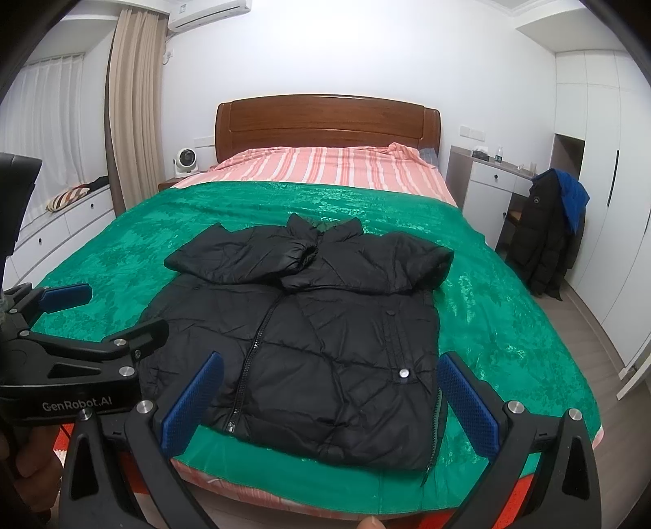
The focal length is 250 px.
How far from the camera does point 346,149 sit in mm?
1593

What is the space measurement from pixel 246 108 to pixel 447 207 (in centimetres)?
172.3

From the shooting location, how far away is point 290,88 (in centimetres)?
156.8

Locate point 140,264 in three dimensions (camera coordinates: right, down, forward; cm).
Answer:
(-50.5, -3.8, 52.7)

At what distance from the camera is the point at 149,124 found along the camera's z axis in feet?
5.142

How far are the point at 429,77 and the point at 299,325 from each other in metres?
2.125

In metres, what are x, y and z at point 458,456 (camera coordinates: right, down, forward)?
(0.168, 0.233, 0.235)

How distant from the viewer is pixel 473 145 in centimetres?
164.8

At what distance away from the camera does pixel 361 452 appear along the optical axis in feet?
0.729

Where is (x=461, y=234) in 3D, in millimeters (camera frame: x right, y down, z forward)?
(473, -159, 806)

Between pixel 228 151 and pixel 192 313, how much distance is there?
194.9 cm

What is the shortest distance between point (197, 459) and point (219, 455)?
0.033 meters

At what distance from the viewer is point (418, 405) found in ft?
0.866

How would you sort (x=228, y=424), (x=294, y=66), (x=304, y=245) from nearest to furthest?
(x=228, y=424)
(x=304, y=245)
(x=294, y=66)

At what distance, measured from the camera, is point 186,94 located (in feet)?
5.178

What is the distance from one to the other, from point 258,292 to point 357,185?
40.72 inches

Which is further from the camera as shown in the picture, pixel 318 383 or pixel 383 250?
pixel 383 250

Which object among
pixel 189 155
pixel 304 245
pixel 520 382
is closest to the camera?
pixel 520 382

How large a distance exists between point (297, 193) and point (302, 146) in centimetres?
93.9

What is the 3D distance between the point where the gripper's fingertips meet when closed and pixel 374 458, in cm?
19.0

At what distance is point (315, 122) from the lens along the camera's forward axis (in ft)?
5.422

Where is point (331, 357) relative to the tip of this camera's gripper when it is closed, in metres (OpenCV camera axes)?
(0.000, 0.067, 0.186)

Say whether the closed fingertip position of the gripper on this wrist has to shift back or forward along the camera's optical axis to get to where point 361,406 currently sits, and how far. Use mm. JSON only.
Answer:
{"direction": "forward", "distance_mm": 132}

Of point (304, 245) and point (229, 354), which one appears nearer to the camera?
point (229, 354)

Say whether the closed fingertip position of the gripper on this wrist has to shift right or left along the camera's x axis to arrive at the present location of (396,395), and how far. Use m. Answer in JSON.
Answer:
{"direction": "right", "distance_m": 0.080}

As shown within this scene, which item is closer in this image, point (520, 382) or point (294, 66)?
point (520, 382)

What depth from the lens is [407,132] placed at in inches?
63.68
